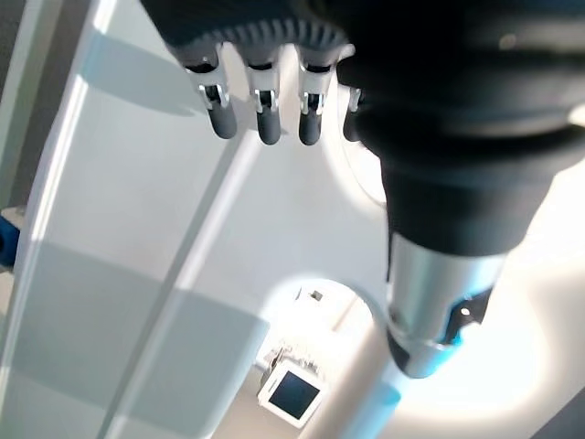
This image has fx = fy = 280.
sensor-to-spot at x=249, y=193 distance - 0.170 metres
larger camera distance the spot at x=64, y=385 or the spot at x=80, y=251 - The spot at x=64, y=385
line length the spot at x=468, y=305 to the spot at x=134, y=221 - 0.198 metres
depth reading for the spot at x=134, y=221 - 0.194 metres
